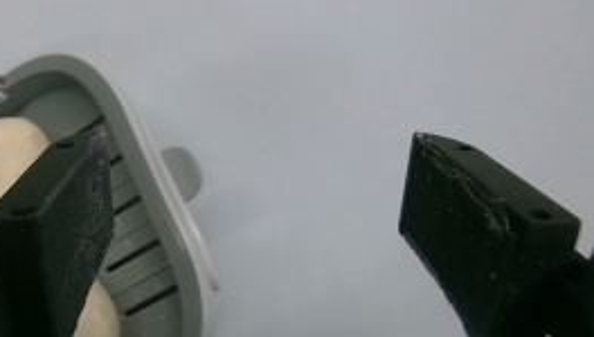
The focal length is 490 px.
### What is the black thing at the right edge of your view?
A finger of your gripper

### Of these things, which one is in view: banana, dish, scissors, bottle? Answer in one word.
Dish

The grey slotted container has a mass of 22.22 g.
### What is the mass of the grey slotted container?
22.22 g

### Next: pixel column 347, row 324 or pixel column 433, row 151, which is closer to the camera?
Pixel column 433, row 151

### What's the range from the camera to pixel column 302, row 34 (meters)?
~0.248 m

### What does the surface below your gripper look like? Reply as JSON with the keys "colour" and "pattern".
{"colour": "pale bluish grey", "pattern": "plain"}

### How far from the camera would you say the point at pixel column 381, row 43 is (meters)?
~0.256 m

